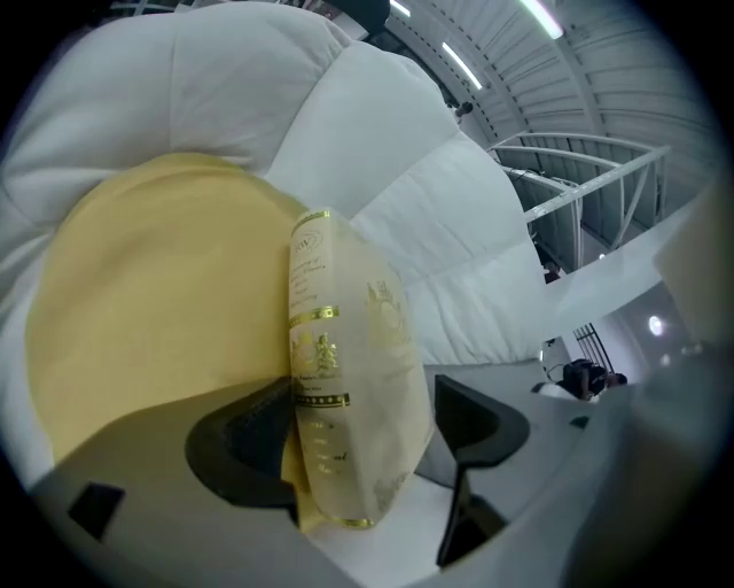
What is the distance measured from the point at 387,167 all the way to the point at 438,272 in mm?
185

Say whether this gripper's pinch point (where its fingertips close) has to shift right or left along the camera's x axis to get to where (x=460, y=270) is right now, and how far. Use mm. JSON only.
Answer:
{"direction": "right", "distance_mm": 147}

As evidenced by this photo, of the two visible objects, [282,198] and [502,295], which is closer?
[282,198]

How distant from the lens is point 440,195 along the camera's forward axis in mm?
243

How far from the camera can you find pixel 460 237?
25.5 centimetres

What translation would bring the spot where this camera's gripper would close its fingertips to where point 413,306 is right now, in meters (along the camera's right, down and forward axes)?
(0.069, -0.034, 0.168)

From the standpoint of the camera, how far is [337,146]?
0.628 feet

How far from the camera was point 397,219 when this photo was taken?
0.838ft

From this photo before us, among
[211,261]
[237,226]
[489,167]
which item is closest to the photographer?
[211,261]

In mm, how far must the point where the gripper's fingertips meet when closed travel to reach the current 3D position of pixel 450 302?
201

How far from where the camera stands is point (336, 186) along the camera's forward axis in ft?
0.725

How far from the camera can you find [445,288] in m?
0.266

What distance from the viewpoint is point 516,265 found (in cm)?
26.3

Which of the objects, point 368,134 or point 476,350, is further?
point 476,350

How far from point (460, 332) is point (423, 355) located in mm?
71

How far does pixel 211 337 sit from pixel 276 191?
18.7 centimetres

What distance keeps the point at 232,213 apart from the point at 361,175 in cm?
18.1

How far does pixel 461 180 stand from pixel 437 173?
0.045 metres

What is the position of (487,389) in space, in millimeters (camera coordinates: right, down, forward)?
(197, 156, 227)

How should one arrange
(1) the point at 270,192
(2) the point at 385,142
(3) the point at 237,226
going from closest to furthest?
(3) the point at 237,226, (1) the point at 270,192, (2) the point at 385,142

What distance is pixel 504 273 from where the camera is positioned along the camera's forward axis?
258mm

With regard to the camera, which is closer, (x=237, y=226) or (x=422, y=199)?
(x=237, y=226)

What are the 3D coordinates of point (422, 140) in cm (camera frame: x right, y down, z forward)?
(9.0, -24.7, 21.8)

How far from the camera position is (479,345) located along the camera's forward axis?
0.251 metres

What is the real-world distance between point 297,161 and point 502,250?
0.362 metres

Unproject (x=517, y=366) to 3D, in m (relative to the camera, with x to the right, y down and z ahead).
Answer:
(0.270, 0.130, 0.238)

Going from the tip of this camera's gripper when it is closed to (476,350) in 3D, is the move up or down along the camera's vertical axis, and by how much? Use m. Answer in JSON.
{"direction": "down", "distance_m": 0.040}
